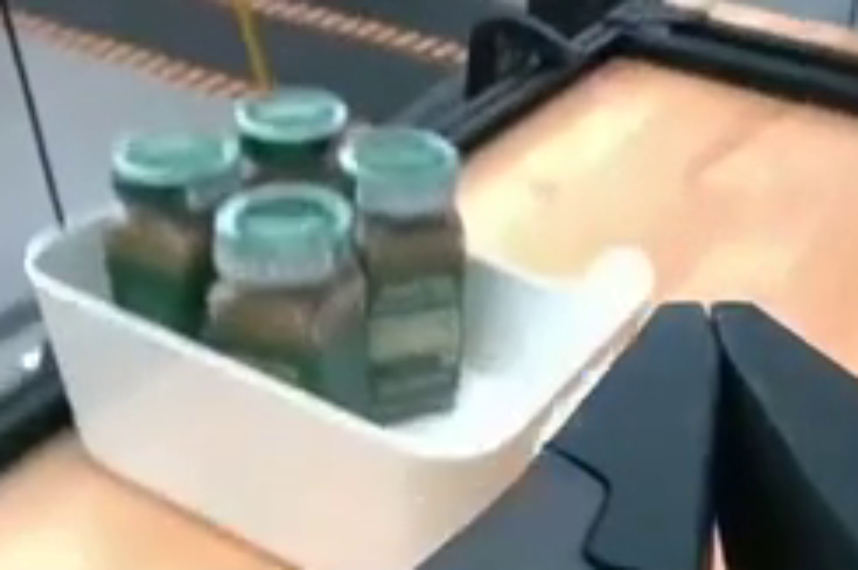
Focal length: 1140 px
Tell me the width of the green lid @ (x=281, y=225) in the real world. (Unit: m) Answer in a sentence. My estimate is 0.042 m.
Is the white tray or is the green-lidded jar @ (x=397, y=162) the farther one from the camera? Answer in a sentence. The green-lidded jar, it's more distant.
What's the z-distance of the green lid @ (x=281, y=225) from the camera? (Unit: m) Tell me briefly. Close to 0.362 m.
